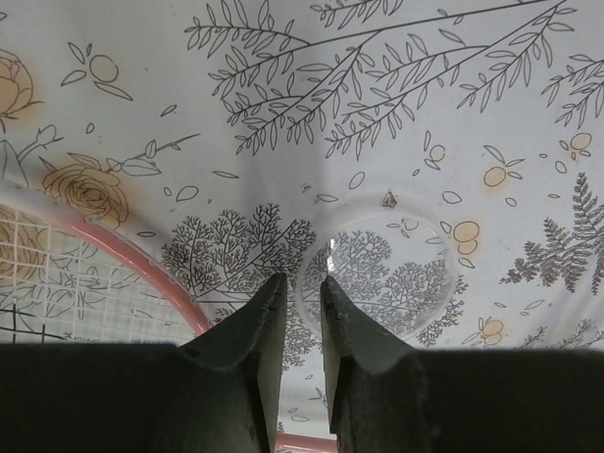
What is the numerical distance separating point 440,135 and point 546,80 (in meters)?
0.039

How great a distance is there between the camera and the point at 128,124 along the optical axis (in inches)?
4.73

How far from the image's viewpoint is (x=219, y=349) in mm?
76

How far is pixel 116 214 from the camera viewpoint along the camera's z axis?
0.436 ft

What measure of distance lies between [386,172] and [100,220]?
102 mm

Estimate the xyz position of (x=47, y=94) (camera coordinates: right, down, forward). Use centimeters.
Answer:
(-7.5, -3.9, 11.4)

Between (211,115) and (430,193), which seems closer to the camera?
(211,115)

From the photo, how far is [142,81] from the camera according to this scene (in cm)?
11.5

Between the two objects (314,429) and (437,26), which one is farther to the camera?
(314,429)

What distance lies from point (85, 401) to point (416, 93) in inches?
4.90

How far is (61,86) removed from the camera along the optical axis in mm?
113

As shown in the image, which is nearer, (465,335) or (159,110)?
(159,110)

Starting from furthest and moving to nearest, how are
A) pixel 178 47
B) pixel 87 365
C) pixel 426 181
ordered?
1. pixel 426 181
2. pixel 178 47
3. pixel 87 365

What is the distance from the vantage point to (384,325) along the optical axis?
0.561ft

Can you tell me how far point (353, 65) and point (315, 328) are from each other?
10.7 cm

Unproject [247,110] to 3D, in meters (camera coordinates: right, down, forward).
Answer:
(-0.017, -0.037, 0.122)

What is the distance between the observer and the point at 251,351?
0.246ft

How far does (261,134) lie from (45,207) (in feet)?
0.228

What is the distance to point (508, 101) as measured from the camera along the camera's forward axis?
131mm

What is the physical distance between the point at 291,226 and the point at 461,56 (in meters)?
0.080

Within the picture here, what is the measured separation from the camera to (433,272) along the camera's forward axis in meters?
0.160

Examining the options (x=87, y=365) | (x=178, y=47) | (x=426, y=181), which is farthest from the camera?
(x=426, y=181)

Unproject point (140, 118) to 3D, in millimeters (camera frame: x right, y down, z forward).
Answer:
(-50, -34, 120)
